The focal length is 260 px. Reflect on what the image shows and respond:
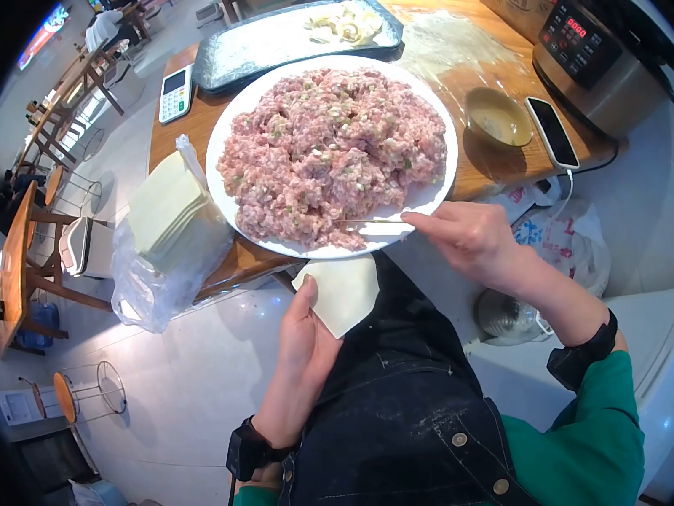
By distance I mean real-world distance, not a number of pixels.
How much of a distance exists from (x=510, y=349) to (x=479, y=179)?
706 millimetres

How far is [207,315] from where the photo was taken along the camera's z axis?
1055mm

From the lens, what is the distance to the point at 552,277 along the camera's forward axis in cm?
19.4

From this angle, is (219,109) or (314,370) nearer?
(314,370)

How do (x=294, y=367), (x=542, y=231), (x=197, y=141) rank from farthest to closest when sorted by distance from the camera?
(x=542, y=231), (x=197, y=141), (x=294, y=367)

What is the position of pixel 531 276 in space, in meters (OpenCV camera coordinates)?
(0.187, 0.021, 0.198)

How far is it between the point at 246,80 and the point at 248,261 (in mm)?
327

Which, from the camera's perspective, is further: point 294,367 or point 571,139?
point 571,139

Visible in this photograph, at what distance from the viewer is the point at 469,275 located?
227 mm

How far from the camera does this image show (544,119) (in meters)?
0.335

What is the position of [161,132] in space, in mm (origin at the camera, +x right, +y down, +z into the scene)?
(-359, -244, 393)

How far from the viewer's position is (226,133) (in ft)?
1.112

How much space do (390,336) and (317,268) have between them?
0.191 m

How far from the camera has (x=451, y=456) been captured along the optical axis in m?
0.162

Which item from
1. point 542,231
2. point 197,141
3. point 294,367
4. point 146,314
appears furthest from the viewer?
point 542,231

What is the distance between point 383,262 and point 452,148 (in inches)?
8.78

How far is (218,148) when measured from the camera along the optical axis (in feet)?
1.092

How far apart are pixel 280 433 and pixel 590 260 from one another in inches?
43.87

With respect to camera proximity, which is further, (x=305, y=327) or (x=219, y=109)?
(x=219, y=109)

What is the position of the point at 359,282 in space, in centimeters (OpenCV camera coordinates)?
(2.4, 3.2, 28.2)

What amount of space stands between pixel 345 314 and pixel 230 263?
0.167 m

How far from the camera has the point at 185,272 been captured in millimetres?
284

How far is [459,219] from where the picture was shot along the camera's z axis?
22.0 cm
